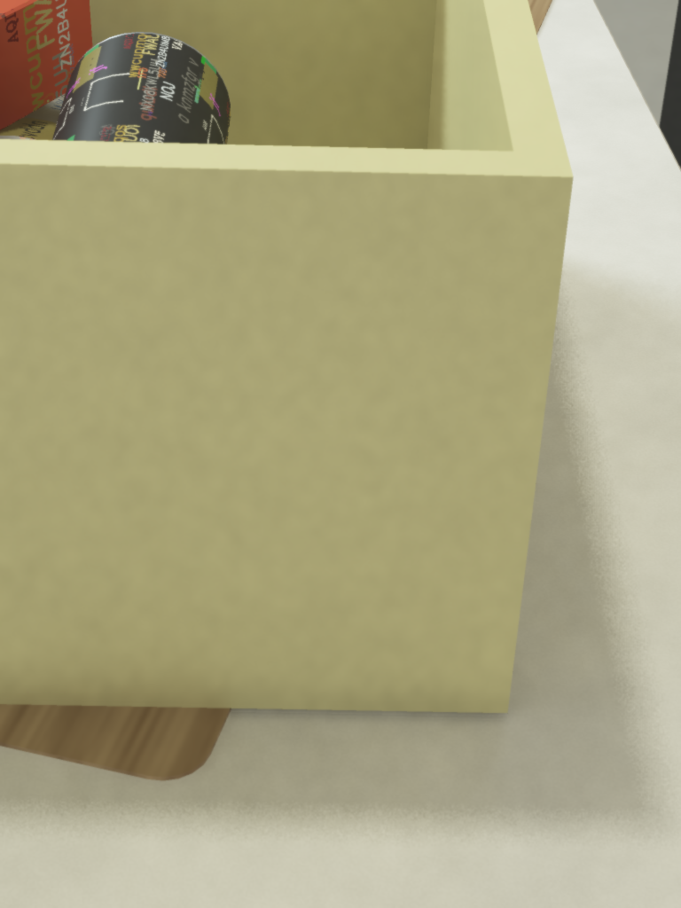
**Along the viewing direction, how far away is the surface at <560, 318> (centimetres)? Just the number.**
64.6

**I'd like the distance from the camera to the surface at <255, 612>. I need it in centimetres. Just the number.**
44.3

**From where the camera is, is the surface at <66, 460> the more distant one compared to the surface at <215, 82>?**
No.

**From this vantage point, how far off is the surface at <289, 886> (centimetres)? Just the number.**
41.6

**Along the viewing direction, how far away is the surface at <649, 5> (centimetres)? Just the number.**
314.3

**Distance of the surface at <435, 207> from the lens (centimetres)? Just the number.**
37.0

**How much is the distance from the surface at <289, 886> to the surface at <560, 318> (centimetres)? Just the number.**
30.0

